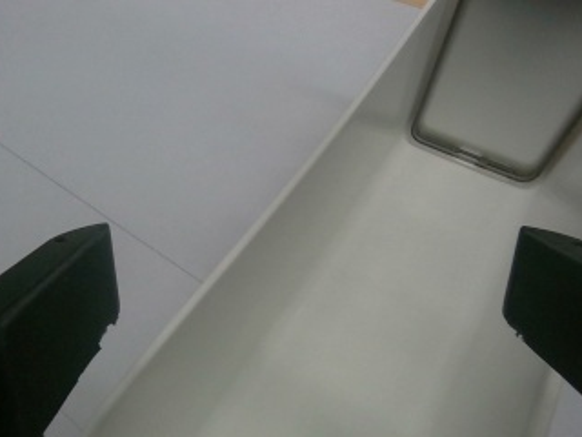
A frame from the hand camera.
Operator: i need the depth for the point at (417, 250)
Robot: 9.1 inches from the camera.
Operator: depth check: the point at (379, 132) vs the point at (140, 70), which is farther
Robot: The point at (140, 70), I'd say.
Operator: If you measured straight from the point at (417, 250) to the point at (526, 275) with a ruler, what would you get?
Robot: They're about 5.7 inches apart.
